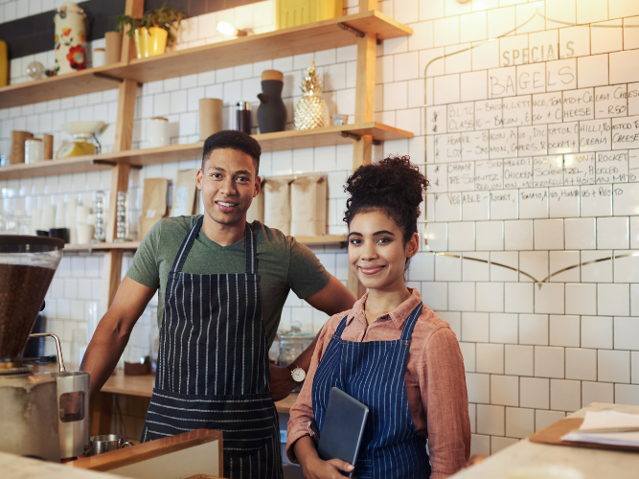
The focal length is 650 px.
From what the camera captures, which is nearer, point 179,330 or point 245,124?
point 179,330

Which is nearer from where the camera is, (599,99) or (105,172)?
(599,99)

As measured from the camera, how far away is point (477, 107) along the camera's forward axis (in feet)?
9.56

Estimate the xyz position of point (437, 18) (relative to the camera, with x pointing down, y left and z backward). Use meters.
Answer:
(-1.04, -0.56, -3.04)

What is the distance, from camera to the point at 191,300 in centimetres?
219

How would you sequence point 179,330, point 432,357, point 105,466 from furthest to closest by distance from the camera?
point 179,330, point 432,357, point 105,466

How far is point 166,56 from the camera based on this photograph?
3.52 meters

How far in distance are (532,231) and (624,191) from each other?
398 millimetres

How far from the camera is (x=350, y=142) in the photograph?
321 centimetres

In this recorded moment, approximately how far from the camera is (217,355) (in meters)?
2.16

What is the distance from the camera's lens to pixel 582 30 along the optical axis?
268 cm

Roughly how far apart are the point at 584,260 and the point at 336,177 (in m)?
1.27

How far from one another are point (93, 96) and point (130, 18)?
2.39 ft

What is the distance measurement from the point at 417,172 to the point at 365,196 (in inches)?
6.9

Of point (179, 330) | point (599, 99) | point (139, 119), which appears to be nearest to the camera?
point (179, 330)

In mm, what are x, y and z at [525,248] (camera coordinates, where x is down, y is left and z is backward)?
(39, -893, -2772)

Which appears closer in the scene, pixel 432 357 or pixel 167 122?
pixel 432 357

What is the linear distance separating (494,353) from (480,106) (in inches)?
43.6

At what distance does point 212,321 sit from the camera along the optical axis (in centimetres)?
220

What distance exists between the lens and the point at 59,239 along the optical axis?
132 centimetres

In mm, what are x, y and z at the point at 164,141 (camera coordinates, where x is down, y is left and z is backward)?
(-563, 888, -3737)

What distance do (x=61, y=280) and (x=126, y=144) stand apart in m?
1.10

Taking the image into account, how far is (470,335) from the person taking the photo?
114 inches
